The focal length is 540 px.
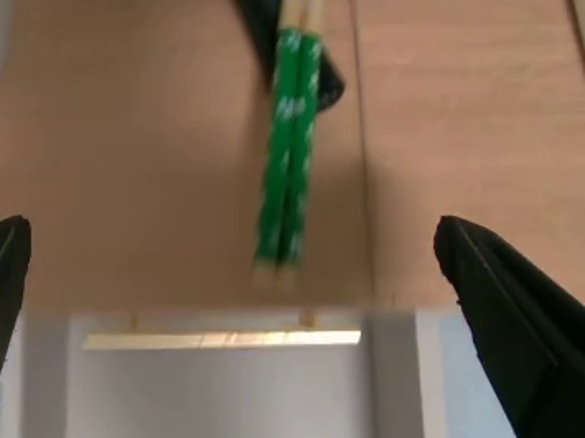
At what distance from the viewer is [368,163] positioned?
17.5 cm

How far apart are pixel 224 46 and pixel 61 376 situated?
0.45 meters

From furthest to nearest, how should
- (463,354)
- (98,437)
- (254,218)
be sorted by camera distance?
(463,354) → (98,437) → (254,218)

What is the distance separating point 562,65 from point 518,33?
1.7 cm

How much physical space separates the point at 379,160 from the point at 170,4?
8.9cm

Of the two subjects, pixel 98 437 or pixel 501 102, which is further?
pixel 98 437

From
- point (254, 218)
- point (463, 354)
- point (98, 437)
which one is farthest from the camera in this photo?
point (463, 354)

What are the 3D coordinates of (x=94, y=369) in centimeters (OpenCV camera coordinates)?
(-20.7, 15.8, 53.1)

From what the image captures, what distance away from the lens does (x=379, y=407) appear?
0.54 metres

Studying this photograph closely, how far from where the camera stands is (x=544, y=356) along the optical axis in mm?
94

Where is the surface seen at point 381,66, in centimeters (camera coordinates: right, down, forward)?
(2.7, -4.9, 18.3)

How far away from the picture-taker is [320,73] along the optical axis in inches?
7.00

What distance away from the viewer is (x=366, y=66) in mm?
182

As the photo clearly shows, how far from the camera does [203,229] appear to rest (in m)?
0.17

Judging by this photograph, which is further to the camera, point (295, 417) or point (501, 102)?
point (295, 417)

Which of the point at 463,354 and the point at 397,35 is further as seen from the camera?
the point at 463,354

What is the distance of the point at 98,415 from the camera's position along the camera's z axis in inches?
20.57

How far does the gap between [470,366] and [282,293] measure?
847 millimetres

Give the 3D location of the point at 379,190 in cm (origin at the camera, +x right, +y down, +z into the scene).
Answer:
(2.6, -0.9, 17.4)

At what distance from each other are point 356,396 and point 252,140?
1.416 ft

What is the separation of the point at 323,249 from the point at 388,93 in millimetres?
56

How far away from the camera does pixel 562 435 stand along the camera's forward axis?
9.2 cm

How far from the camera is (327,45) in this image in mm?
182
